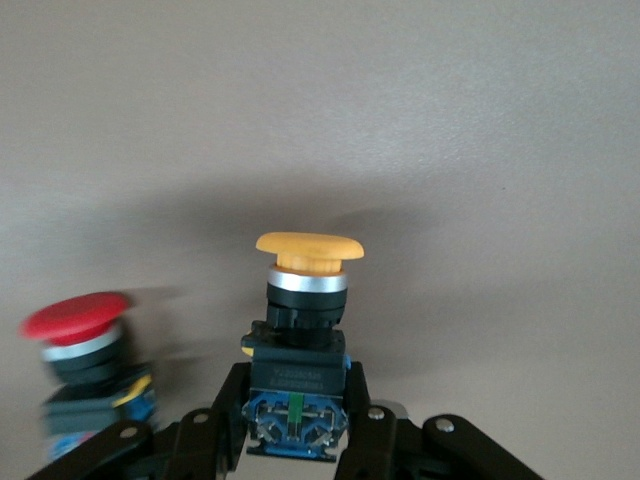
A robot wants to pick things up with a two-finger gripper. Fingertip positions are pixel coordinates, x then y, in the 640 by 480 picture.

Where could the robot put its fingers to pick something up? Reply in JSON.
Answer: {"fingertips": [[43, 366], [165, 356]]}

